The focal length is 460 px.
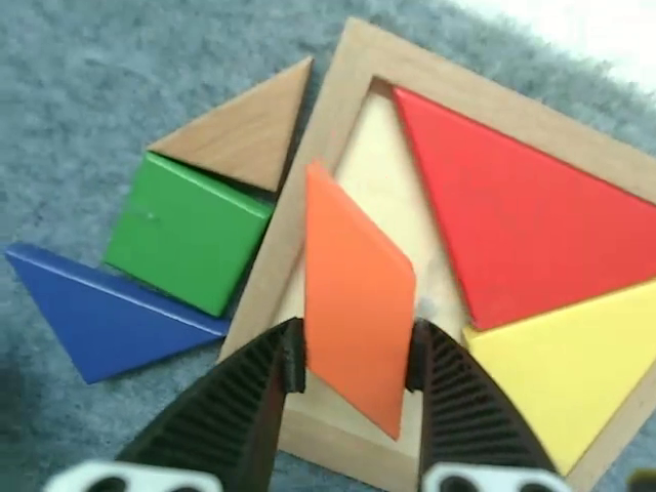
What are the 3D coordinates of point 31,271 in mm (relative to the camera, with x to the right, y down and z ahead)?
(-82, 7, 123)

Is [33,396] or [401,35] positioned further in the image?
[33,396]

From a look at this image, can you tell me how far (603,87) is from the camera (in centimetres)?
11.1

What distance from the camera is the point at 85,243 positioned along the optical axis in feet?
0.43

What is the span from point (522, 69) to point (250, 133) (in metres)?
0.07

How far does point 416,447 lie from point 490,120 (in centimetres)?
9.8

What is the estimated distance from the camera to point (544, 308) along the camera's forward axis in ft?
0.39

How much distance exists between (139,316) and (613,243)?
0.12 meters

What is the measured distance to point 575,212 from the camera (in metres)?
0.11

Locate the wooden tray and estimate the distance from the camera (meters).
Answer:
(338,113), 0.107 meters

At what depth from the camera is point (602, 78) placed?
110 mm

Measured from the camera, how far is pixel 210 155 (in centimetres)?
11.2

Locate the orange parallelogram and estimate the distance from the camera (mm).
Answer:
(354, 287), 107 mm

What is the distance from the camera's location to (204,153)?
0.11 metres

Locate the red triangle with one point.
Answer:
(513, 226)

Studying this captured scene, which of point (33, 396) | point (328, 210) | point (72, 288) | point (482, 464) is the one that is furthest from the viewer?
point (33, 396)

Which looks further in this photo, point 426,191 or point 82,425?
point 82,425

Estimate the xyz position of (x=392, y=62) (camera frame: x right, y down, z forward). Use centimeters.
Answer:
(1.2, -4.1, 10.3)

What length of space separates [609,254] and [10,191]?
0.517 ft

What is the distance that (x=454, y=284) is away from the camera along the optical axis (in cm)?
12.5
